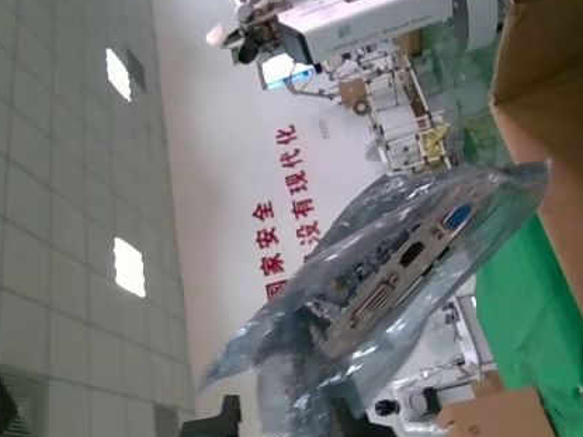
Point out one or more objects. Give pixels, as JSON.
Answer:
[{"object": "graphics card", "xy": [399, 277]}]

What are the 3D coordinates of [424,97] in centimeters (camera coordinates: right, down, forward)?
(139.3, -127.2, 586.6)

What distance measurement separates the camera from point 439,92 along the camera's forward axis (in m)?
5.577

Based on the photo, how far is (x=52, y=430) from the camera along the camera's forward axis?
4.148 meters

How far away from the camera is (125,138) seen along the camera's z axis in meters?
6.543

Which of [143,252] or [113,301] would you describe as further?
[143,252]

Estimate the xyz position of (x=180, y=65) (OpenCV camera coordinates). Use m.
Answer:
(-1.654, -2.277, 8.055)

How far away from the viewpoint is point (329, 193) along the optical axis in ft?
22.264

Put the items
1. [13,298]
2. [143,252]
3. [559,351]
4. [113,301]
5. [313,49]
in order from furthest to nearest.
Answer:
[143,252]
[113,301]
[13,298]
[313,49]
[559,351]

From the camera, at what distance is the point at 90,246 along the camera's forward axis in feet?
17.231

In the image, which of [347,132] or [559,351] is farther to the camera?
[347,132]

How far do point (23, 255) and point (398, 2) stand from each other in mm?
3387

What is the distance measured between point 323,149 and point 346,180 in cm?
53.0

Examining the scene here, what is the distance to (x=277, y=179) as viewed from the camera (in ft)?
23.162

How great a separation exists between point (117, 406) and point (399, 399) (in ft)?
8.457

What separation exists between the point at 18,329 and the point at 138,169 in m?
2.982

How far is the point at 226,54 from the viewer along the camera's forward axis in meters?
7.867

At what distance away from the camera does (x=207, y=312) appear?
676.1cm
